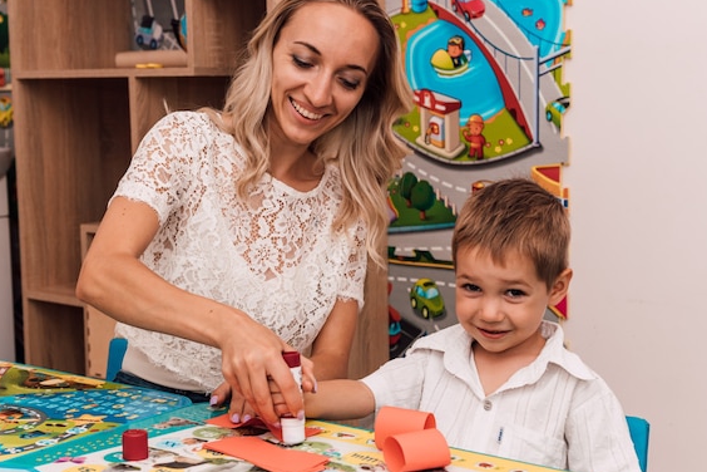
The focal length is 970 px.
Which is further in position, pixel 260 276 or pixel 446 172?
pixel 446 172

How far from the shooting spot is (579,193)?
8.02ft

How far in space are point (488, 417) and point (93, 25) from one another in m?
2.37

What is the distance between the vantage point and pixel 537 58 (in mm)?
2464

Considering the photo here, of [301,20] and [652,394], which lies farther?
[652,394]

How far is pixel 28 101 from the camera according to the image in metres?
3.17

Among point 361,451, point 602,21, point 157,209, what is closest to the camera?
point 361,451

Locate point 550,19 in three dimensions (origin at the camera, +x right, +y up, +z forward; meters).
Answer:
(0.50, 0.54, 2.43)

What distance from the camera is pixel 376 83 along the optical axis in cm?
196

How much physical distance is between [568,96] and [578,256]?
41 centimetres

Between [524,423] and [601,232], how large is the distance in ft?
3.51

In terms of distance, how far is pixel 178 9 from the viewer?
3.35 m

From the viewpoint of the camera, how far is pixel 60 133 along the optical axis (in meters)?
3.28

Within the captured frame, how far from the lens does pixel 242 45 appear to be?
277cm

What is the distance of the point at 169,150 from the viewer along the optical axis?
1722 millimetres

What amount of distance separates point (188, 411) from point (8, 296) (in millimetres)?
2358

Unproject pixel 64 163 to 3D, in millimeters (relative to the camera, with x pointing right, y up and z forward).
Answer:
(-983, 245, 3306)

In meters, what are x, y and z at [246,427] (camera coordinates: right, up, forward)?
(-0.15, -0.26, 1.34)

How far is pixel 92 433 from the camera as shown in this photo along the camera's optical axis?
129 centimetres

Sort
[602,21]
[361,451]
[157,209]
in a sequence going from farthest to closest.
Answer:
[602,21] → [157,209] → [361,451]

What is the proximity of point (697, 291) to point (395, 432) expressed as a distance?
1.31 m

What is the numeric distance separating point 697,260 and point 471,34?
32.5 inches
